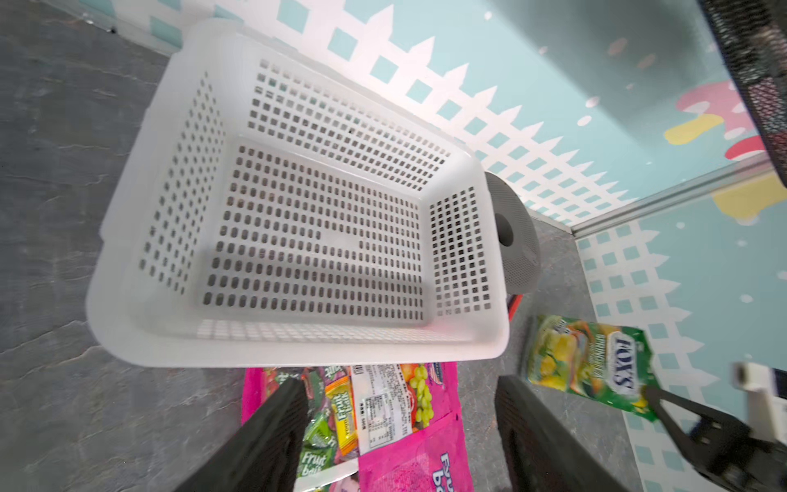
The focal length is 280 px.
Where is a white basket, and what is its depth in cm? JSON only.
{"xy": [299, 234], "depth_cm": 33.2}
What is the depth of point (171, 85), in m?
0.200
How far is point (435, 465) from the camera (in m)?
0.293
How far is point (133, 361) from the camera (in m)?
0.144
